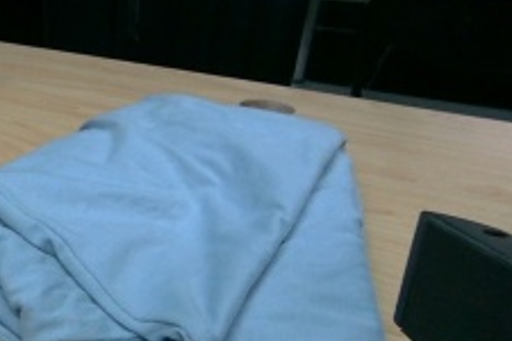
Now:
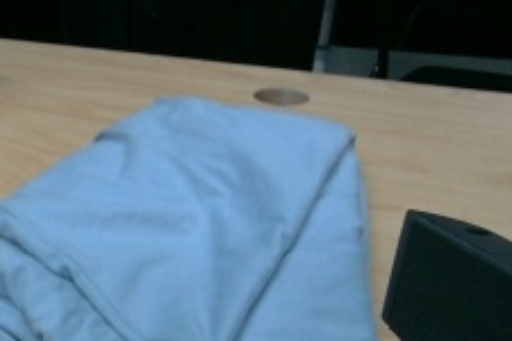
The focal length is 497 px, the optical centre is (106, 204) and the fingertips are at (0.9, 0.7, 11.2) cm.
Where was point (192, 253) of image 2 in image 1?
[184, 237]
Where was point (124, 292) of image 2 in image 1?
[111, 270]
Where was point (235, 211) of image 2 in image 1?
[228, 200]
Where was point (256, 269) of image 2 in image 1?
[255, 252]
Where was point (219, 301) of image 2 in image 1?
[216, 282]
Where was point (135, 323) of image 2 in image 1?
[124, 302]
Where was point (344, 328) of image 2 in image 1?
[349, 315]
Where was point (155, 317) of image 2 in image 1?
[146, 296]
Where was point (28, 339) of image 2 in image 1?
[3, 314]
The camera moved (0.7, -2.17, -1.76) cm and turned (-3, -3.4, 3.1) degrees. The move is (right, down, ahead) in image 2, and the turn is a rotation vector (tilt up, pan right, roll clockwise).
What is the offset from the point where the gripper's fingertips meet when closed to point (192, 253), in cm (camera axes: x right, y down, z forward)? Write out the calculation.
Match in image 1: (184, 237)
Lens distortion: small
Without the rotation = (184, 237) rotated by (3, 3.4, -3.1) degrees = (215, 206)
Shift in y = 206 − 253 = -47 px
Pixels from centre = 206 − 204 = 2 px
Depth = (focal length × move down − pixels from centre × move ahead) ÷ shift = (497 × (-2.17) − 2 × (-1.76)) ÷ (-47) = (-1078.49 − (-3.52)) ÷ (-47) = -1074.97 ÷ (-47) = 22.9 cm
Right of the camera = (x − centre x) × depth ÷ focal length = (192 − 106) × 22.9 ÷ 497 = 4.0 cm
Down from the camera = (y − centre y) × depth ÷ focal length = (253 − 204) × 22.9 ÷ 497 = 2.3 cm
Offset = (right, down, depth) − fingertips = (4.0, 2.3, 22.9) − (0.9, 0.7, 11.2) = (3.1, 1.6, 11.7) cm
Between the fingers? no
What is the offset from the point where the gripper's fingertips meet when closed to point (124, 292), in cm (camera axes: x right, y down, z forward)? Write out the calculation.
Match in image 1: (111, 270)
Lens distortion: small
Without the rotation = (111, 270) rotated by (3, 3.4, -3.1) degrees = (143, 243)
Shift in y = 243 − 292 = -49 px
Pixels from centre = 243 − 204 = 39 px
Depth = (focal length × move down − pixels from centre × move ahead) ÷ shift = (497 × (-2.17) − 39 × (-1.76)) ÷ (-49) = (-1078.49 − (-68.64)) ÷ (-49) = -1009.85 ÷ (-49) = 20.6 cm
Right of the camera = (x − centre x) × depth ÷ focal length = (124 − 106) × 20.6 ÷ 497 = 0.7 cm
Down from the camera = (y − centre y) × depth ÷ focal length = (292 − 204) × 20.6 ÷ 497 = 3.6 cm
Offset = (right, down, depth) − fingertips = (0.7, 3.6, 20.6) − (0.9, 0.7, 11.2) = (-0.2, 2.9, 9.4) cm
Between the fingers? no
